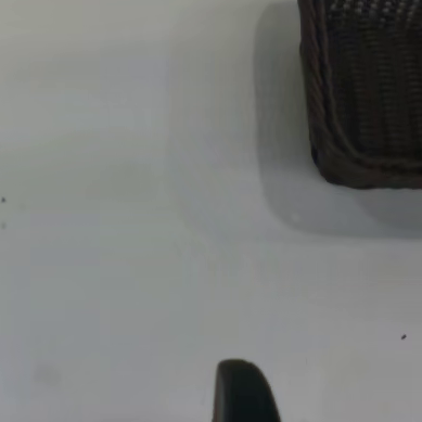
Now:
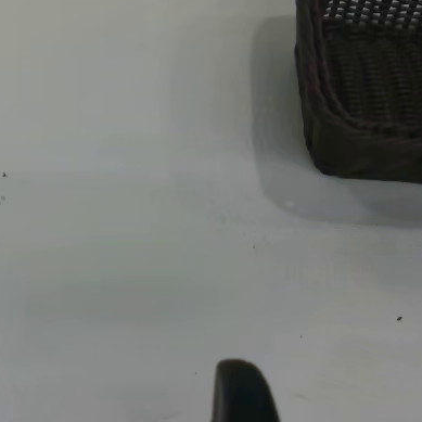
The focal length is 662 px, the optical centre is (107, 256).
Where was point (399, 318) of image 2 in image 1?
[403, 336]
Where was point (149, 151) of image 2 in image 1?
[150, 166]
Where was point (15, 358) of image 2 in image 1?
[26, 394]
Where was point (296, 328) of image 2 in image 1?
[302, 351]
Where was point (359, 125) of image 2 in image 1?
[366, 162]
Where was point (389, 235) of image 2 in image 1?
[397, 248]
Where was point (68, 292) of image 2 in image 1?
[75, 323]
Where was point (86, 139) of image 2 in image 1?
[85, 155]
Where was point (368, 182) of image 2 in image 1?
[376, 191]
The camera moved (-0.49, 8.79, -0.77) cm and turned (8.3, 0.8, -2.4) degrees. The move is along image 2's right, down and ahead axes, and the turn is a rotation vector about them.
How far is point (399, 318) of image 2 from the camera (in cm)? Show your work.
Same point in image 1: (403, 336)
Lens distortion: small
Without the rotation = (403, 336) rotated by (-8.3, -0.8, 2.4) degrees = (395, 448)
Shift in y = 448 − 318 = 130 px
Pixels from centre = 448 − 256 = 192 px
Depth = (focal length × move down − pixels from centre × move ahead) / shift = (662 × 8.79 − 192 × (-0.77)) / 130 = (5818.98 − (-147.84)) / 130 = 5966.82 / 130 = 45.9 cm
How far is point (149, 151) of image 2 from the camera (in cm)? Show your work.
Same point in image 1: (150, 166)
Lens distortion: small
Without the rotation = (150, 166) rotated by (-8.3, -0.8, 2.4) degrees = (142, 264)
Shift in y = 264 − 151 = 113 px
Pixels from centre = 264 − 256 = 8 px
Depth = (focal length × move down − pixels from centre × move ahead) / shift = (662 × 8.79 − 8 × (-0.77)) / 113 = (5818.98 − (-6.16)) / 113 = 5825.14 / 113 = 51.5 cm
